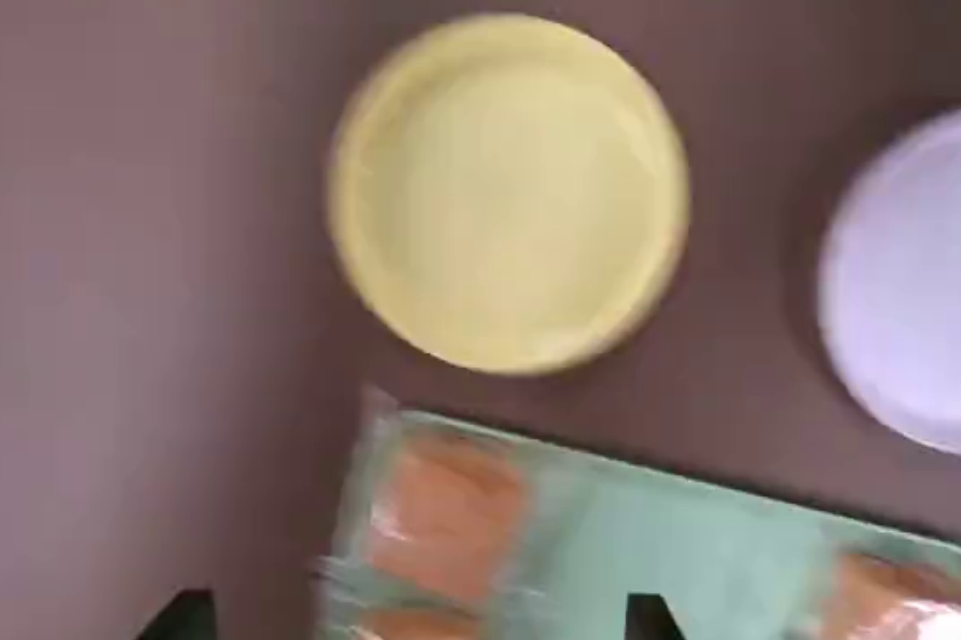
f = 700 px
- Is the breadth of the yellow plate smaller than 13 centimeters? Answer yes or no.
- no
